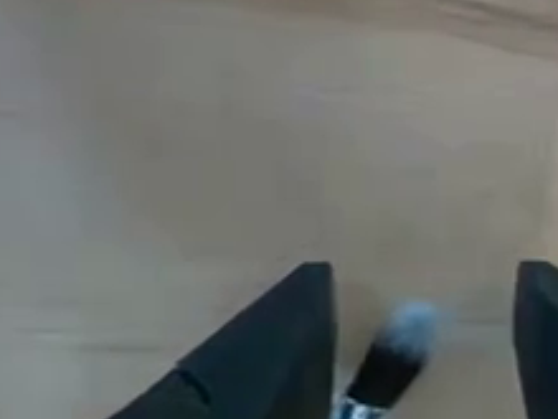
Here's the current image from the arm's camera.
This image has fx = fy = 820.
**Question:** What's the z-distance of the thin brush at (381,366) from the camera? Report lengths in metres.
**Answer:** Roughly 0.107 m

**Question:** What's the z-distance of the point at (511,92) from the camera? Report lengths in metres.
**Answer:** Roughly 0.099 m

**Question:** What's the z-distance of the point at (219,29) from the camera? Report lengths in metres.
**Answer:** Roughly 0.096 m

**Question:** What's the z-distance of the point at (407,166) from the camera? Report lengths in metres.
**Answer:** Roughly 0.101 m

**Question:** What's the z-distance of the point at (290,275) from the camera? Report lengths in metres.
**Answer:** Roughly 0.101 m

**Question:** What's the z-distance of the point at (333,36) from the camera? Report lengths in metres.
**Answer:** Roughly 0.097 m

